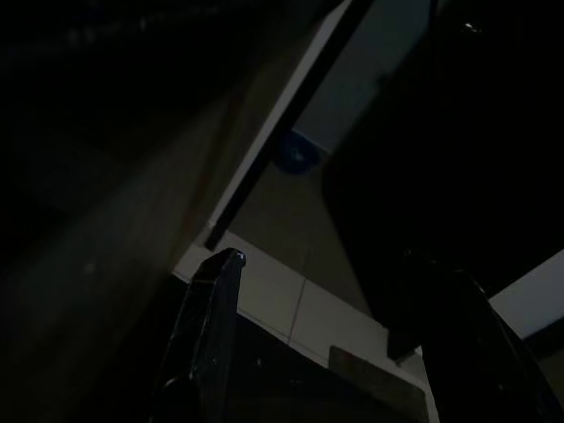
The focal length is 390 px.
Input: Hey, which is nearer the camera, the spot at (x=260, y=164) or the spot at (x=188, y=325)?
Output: Comparing the spot at (x=260, y=164) with the spot at (x=188, y=325), the nearer to the camera is the spot at (x=188, y=325).
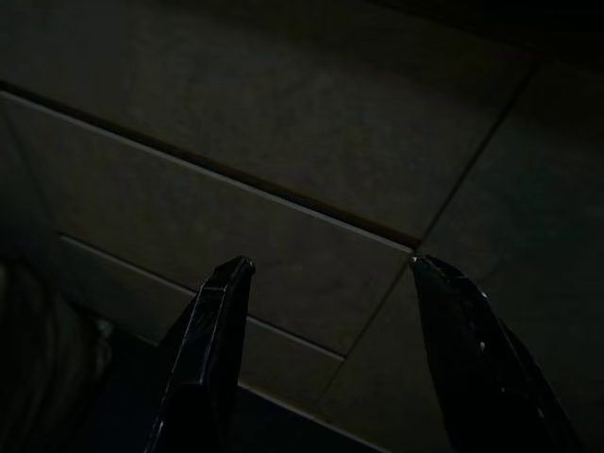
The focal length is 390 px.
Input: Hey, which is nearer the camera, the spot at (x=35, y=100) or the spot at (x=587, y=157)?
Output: Comparing the spot at (x=35, y=100) with the spot at (x=587, y=157), the nearer to the camera is the spot at (x=587, y=157).
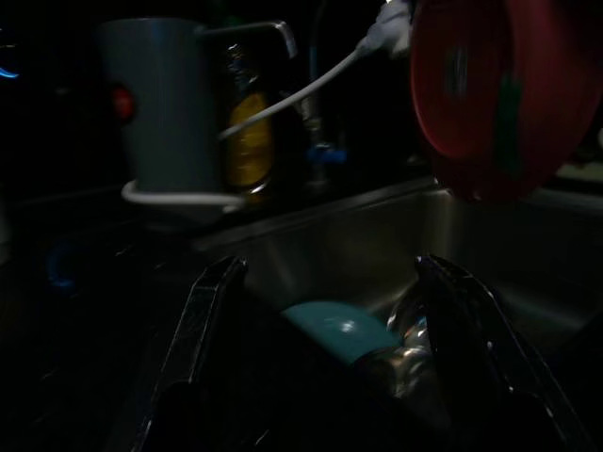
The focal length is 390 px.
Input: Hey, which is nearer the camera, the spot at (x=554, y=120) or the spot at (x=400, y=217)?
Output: Comparing the spot at (x=554, y=120) with the spot at (x=400, y=217), the nearer to the camera is the spot at (x=554, y=120).
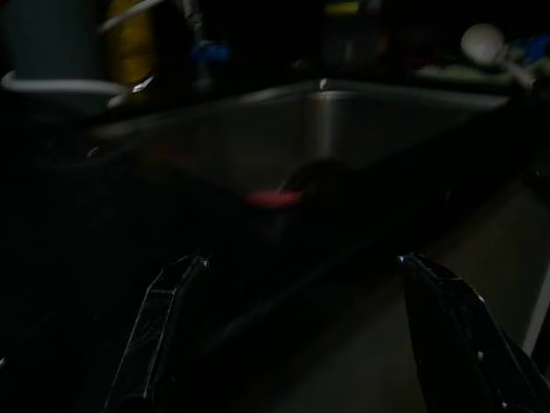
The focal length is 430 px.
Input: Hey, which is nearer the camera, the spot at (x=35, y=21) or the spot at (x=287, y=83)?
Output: Comparing the spot at (x=35, y=21) with the spot at (x=287, y=83), the nearer to the camera is the spot at (x=35, y=21).
